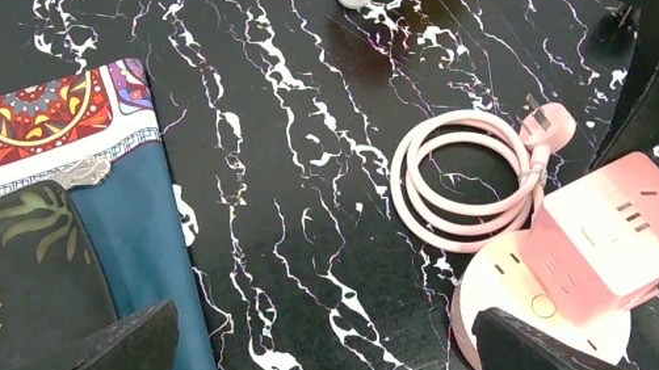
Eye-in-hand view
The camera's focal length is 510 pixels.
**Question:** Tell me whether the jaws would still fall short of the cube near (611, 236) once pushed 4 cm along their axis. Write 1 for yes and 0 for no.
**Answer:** 1

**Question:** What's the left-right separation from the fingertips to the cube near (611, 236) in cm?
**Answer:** right by 13

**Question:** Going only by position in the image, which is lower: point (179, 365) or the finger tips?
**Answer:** point (179, 365)

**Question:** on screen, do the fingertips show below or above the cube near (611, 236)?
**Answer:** below

